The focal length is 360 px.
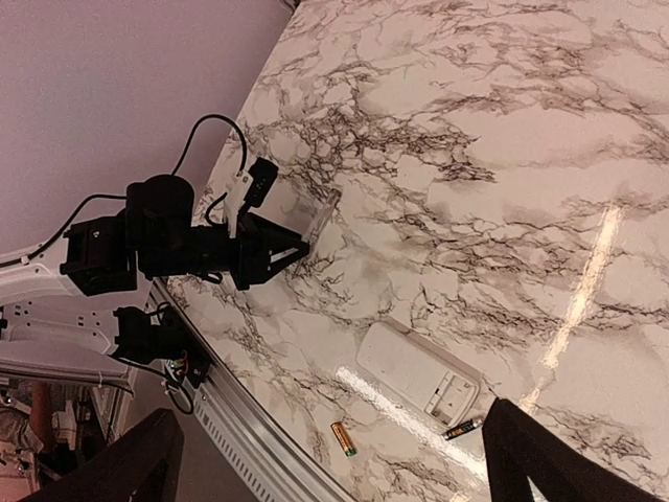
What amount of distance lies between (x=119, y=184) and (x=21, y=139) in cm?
23.0

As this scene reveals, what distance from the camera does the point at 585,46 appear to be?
287 mm

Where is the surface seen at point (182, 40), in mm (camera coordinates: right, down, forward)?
(-297, -429, 620)

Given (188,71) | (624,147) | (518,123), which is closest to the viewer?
(624,147)

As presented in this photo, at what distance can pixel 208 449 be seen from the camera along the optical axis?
0.52 meters

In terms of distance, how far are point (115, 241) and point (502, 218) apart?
0.40 metres

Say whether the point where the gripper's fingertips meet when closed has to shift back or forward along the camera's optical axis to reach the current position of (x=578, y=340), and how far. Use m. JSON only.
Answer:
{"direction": "forward", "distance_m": 0.160}

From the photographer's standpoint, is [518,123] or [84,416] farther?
[84,416]

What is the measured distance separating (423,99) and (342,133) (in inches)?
5.06

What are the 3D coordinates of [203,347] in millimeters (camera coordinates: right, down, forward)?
(-212, 171, 583)

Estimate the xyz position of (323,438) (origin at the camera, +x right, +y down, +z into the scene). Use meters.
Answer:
(-0.003, 0.229, 0.394)

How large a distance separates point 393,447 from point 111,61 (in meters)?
0.77

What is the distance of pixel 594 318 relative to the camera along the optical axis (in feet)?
0.82

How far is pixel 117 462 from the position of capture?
0.06 meters

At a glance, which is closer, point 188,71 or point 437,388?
point 437,388

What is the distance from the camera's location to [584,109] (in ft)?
0.93

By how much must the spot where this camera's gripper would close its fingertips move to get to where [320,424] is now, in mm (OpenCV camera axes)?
(-9, 162, 309)

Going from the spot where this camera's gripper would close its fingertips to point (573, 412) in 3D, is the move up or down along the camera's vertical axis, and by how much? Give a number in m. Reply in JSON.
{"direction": "down", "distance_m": 0.091}

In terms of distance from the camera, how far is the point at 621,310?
0.23m

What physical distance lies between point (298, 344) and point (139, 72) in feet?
1.94

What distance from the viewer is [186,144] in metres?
0.70

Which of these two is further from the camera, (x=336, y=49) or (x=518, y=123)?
(x=336, y=49)

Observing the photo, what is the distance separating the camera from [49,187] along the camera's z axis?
545 mm

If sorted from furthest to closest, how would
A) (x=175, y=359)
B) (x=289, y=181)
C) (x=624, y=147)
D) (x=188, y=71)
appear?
1. (x=188, y=71)
2. (x=175, y=359)
3. (x=289, y=181)
4. (x=624, y=147)

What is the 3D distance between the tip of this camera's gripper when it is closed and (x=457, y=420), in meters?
0.26

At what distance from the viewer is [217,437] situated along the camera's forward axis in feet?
1.68

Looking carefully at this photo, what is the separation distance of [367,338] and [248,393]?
231 millimetres
